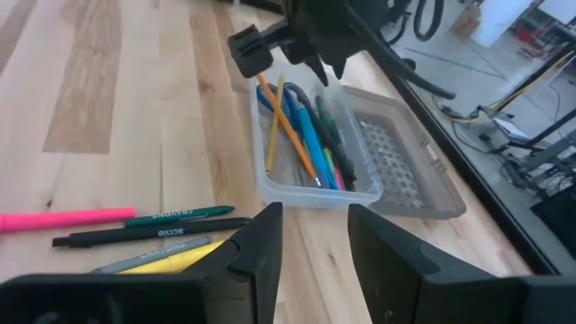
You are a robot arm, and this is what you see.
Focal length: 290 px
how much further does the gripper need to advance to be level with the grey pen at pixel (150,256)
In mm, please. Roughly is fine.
80 mm.

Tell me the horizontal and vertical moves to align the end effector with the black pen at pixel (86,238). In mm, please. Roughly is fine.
Left: 152 mm / down: 64 mm.

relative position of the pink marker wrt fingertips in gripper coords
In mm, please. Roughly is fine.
Left: 193 mm / down: 48 mm / forward: 70 mm.

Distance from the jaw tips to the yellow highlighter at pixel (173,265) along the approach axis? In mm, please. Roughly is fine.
76 mm.

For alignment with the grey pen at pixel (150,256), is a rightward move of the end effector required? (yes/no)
No.

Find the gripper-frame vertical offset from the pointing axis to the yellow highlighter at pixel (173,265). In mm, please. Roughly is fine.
Down: 87 mm.

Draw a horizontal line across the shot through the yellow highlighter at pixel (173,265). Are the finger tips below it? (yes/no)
No.

